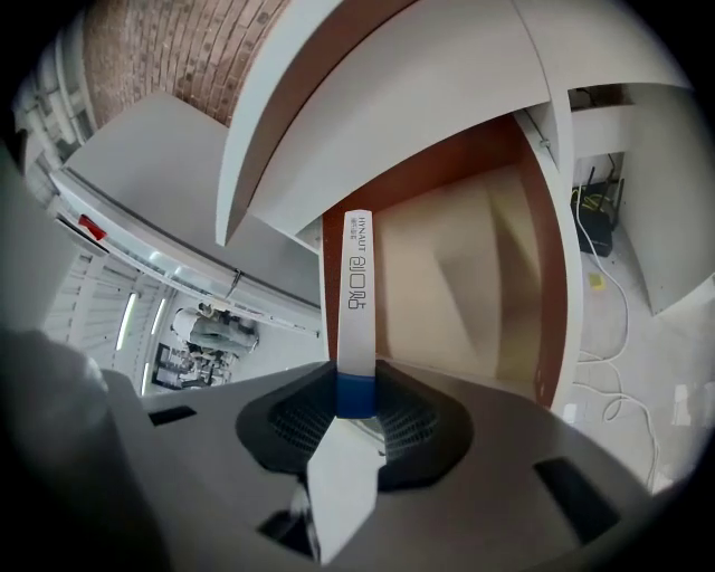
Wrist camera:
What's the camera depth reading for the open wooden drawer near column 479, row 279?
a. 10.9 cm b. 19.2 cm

b

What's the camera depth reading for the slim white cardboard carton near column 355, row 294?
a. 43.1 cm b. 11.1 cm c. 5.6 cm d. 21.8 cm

b

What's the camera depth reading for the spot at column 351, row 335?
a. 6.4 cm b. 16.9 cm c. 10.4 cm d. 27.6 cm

c

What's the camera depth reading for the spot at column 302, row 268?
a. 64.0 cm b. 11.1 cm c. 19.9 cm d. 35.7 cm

a

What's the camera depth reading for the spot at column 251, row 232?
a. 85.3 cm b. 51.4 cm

b

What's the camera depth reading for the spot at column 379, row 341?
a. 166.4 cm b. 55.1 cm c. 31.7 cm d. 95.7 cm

c

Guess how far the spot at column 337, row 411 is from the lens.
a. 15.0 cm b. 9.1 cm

b

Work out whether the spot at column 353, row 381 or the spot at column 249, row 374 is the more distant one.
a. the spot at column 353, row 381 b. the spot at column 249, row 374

b

